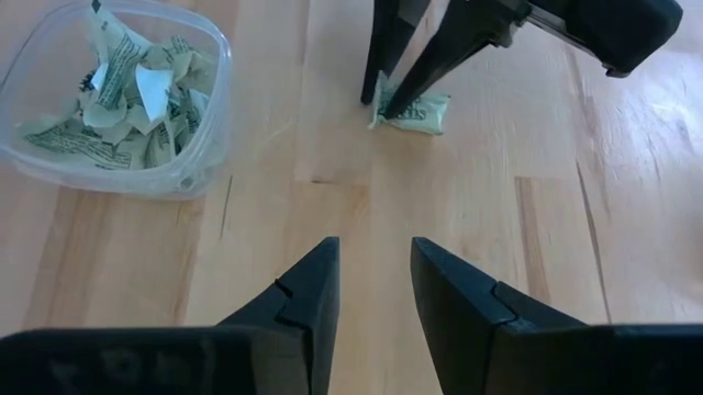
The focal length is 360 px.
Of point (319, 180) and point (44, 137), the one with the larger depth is point (319, 180).
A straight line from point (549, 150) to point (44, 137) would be 266 mm long.
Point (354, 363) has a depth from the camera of 173 mm.
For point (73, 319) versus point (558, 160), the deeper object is point (558, 160).
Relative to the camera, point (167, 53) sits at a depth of 159 mm.
